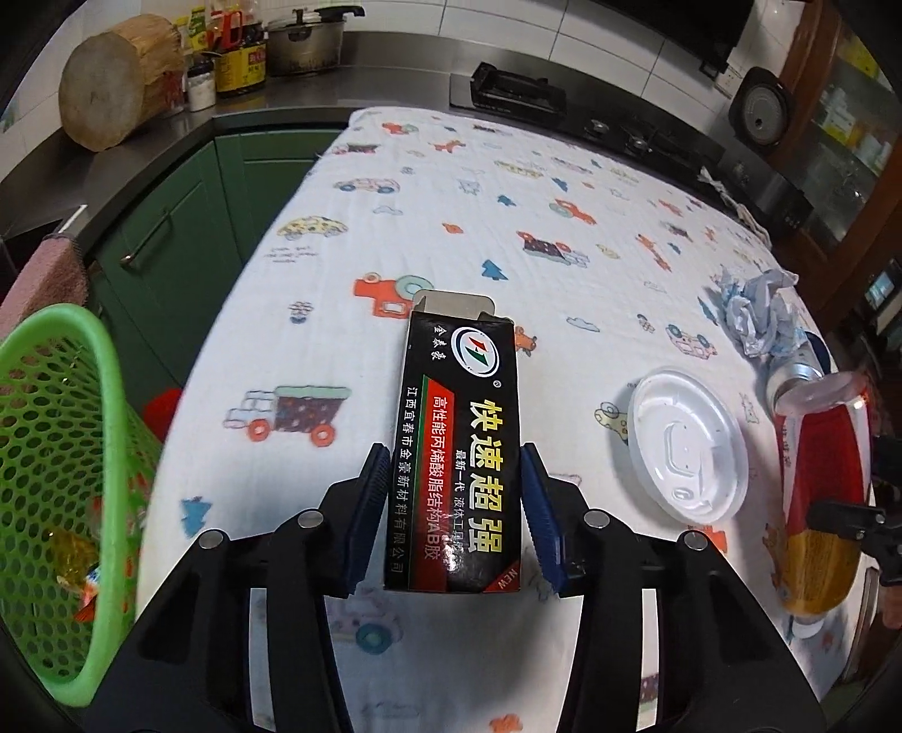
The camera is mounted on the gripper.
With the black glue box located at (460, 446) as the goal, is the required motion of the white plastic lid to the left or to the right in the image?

left

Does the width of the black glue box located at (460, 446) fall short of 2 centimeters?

no

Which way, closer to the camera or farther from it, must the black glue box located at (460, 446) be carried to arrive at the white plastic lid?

farther

